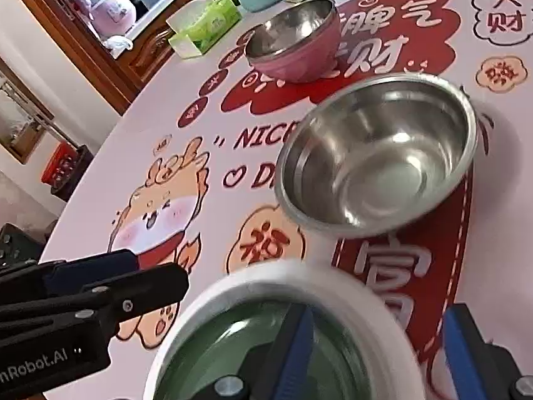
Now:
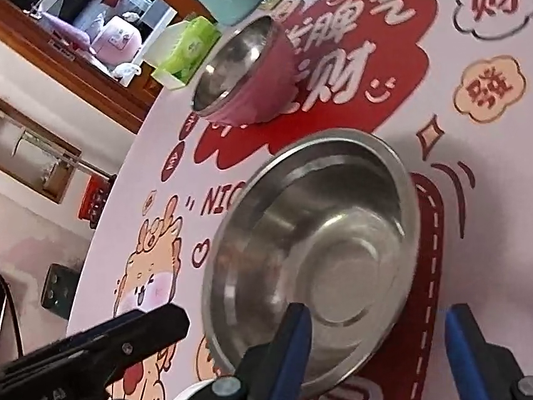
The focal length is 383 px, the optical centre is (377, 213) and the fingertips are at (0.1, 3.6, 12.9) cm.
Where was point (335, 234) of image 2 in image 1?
[385, 151]
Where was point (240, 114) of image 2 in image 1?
[295, 67]
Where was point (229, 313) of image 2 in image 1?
[296, 181]
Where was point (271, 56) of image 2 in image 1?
[329, 28]
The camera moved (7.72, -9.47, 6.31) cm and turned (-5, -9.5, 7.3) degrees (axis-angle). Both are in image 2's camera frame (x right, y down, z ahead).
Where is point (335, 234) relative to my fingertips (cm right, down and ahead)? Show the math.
In image 1: (385, 151)
Lens distortion: small
Without the rotation = (385, 151) rotated by (5, 9.5, -7.3) degrees = (439, 110)
Shift in y = 110 − 234 = -124 px
Pixels from centre = 110 − 213 = -103 px
Depth = (focal length × move down − pixels from centre × move ahead) ÷ shift = (383 × (-9.47) − (-103) × 6.31) ÷ (-124) = (-3627.01 − (-649.93)) ÷ (-124) = -2977.08 ÷ (-124) = 24.0 cm
Right of the camera = (x − centre x) × depth ÷ focal length = (335 − 377) × 24.0 ÷ 383 = -2.6 cm
Down from the camera = (y − centre y) × depth ÷ focal length = (234 − 213) × 24.0 ÷ 383 = 1.3 cm
Offset = (right, down, depth) − fingertips = (-2.6, 1.3, 24.0) − (0.1, 3.6, 12.9) = (-2.7, -2.3, 11.1) cm
Between the fingers? no
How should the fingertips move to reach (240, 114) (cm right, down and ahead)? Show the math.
In image 1: (295, 67)
Lens distortion: large, but it has little effect on this depth
Without the rotation = (295, 67) rotated by (5, 9.5, -7.3) degrees = (338, 40)
Shift in x = 338 − 240 = 98 px
Pixels from centre = 338 − 377 = -39 px
Depth = (focal length × move right − pixels from centre × move ahead) ÷ shift = (383 × 7.72 − (-39) × 6.31) ÷ 98 = (2956.76 − (-246.09)) ÷ 98 = 3202.85 ÷ 98 = 32.7 cm
Right of the camera ≈ -12.6 cm
Down from the camera ≈ -9.1 cm
Offset = (right, down, depth) − fingertips = (-12.6, -9.1, 32.7) − (0.1, 3.6, 12.9) = (-12.7, -12.7, 19.8) cm
Between the fingers? no
